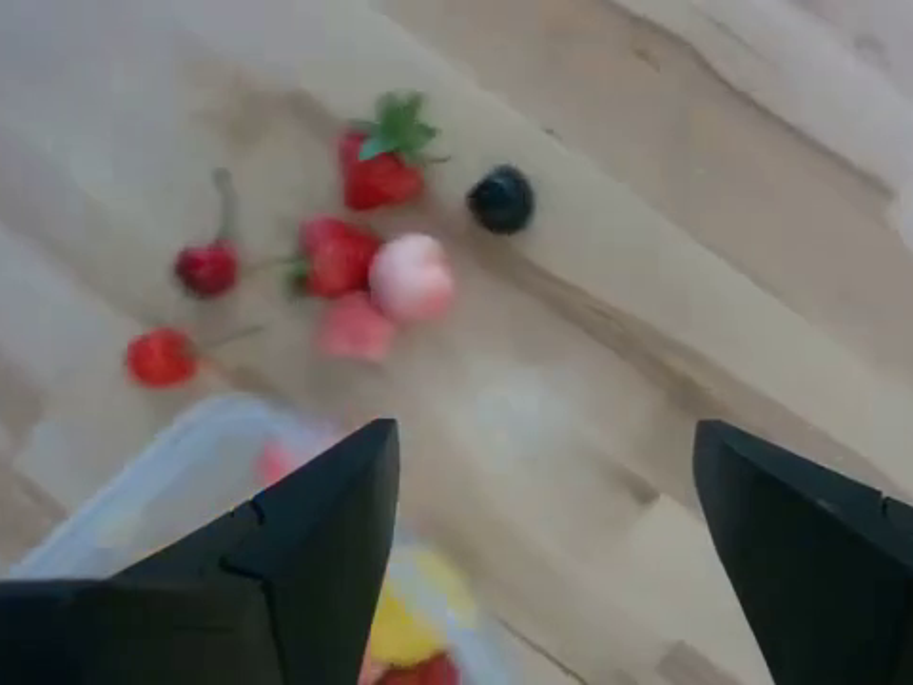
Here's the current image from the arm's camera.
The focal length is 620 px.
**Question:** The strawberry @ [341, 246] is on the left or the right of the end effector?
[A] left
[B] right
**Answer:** A

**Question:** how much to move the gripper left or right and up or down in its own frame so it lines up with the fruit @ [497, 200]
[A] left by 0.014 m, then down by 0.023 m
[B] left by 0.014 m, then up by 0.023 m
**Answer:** B

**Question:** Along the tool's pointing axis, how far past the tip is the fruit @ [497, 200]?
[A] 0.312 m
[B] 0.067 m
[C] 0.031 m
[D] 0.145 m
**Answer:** D

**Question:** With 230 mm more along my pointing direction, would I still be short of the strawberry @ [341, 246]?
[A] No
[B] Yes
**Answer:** A

